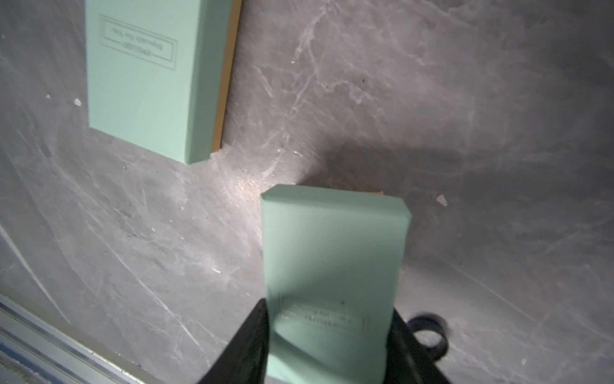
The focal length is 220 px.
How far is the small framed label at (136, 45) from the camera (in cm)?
7.9
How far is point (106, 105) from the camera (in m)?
0.093
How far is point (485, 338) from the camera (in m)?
0.118
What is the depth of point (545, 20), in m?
0.082
